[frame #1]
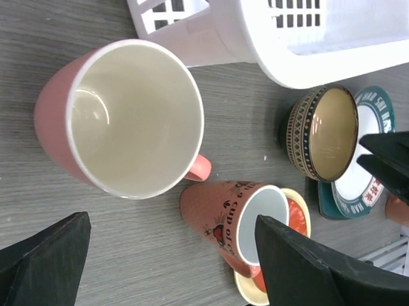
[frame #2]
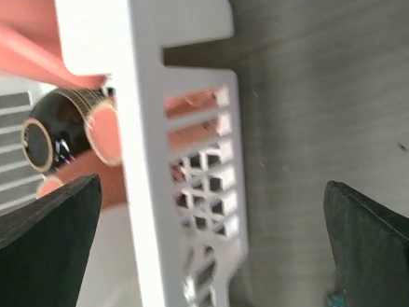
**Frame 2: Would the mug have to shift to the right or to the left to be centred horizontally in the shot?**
right

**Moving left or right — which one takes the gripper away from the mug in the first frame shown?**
right

